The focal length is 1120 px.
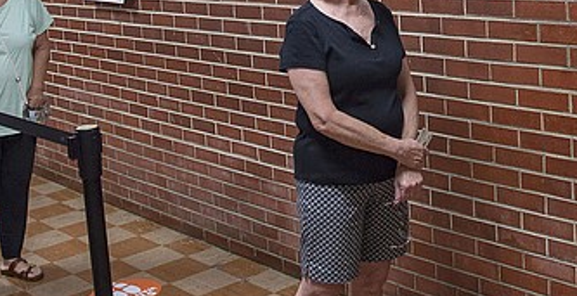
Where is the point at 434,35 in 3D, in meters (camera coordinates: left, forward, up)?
(-0.50, 3.82, 0.39)

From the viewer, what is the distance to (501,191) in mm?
3670

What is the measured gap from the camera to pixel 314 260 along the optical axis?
125 inches

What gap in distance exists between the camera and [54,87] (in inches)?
261

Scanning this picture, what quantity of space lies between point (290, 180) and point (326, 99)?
65.8 inches

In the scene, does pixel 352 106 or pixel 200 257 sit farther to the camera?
pixel 200 257

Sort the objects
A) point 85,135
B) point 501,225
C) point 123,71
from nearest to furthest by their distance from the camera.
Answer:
point 85,135 → point 501,225 → point 123,71

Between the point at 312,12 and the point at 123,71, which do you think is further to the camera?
the point at 123,71

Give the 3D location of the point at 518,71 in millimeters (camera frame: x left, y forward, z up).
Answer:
(-731, 3521, 242)

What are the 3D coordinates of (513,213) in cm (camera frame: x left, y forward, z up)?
(-74, 364, -22)

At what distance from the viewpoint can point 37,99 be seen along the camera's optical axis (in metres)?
4.71

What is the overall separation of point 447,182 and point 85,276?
6.45ft

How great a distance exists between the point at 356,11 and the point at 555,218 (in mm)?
943

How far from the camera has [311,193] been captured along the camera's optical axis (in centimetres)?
319

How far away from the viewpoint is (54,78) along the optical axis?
662 cm

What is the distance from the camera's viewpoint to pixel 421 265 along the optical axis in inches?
160

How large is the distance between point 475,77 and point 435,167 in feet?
1.30

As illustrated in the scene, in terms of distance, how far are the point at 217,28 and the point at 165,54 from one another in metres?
0.53

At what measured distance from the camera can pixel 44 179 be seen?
6995 mm

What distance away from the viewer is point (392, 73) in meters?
3.19

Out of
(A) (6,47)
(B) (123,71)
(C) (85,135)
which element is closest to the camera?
(C) (85,135)

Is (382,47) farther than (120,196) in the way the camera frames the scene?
No

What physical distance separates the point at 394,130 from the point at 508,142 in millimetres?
569
